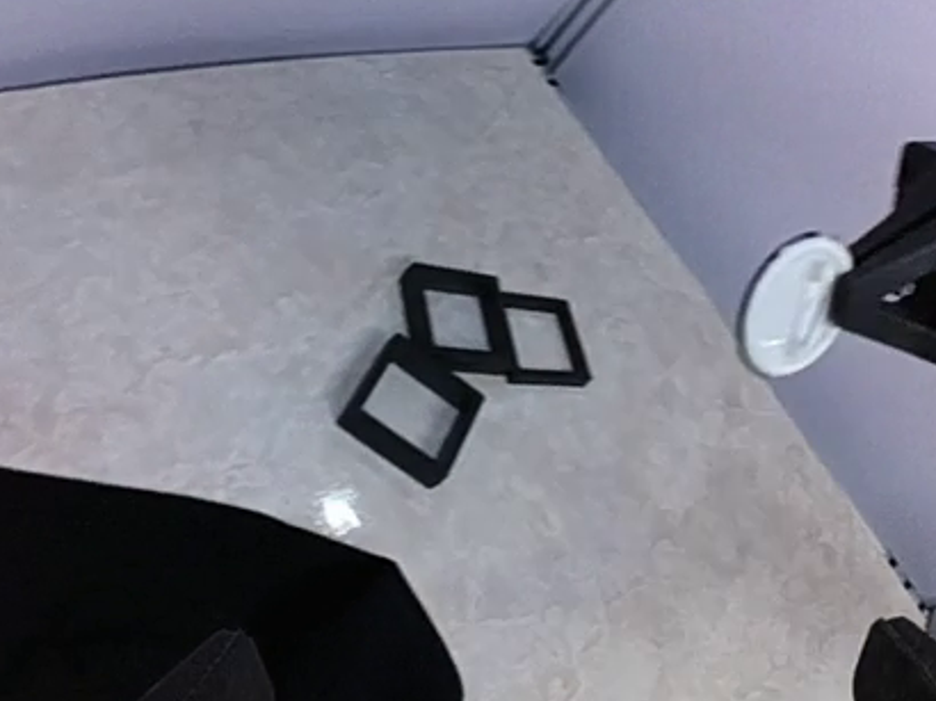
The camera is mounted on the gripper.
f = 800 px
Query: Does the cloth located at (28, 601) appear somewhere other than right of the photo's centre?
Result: Yes.
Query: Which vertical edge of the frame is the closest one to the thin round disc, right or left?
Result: Right.
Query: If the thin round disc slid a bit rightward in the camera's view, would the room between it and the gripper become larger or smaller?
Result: Larger.
